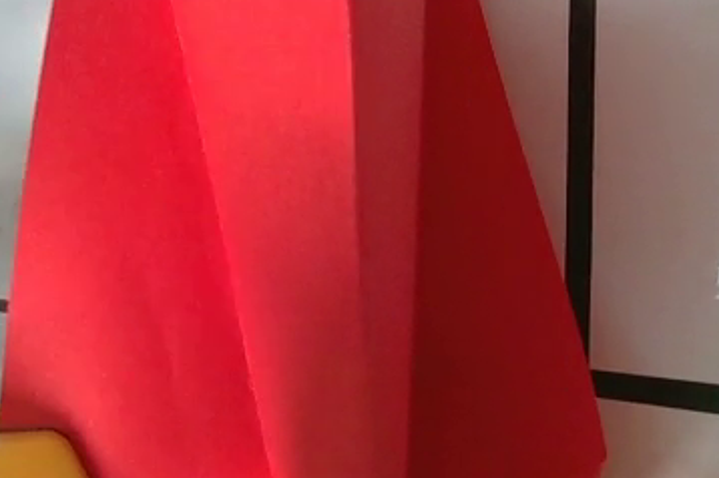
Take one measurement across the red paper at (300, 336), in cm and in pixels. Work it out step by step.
Actual span ≈ 9.0 cm
Endpoints: (5, 373), (567, 304)
Span in pixels = sqrt((567 - 5)^2 + (373 - 304)^2) = 566 px
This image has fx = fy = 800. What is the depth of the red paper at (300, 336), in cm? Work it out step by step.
Depth = focal length * actual span / span in pixels = 800 * 9.0 / 566 = 12.7 cm
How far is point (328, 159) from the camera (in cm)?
11.7
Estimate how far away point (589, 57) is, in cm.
11.1
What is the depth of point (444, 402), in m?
0.12
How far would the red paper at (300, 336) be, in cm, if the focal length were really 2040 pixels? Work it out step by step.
Depth = focal length * actual span / span in pixels = 2040 * 9.0 / 566 = 32.4 cm
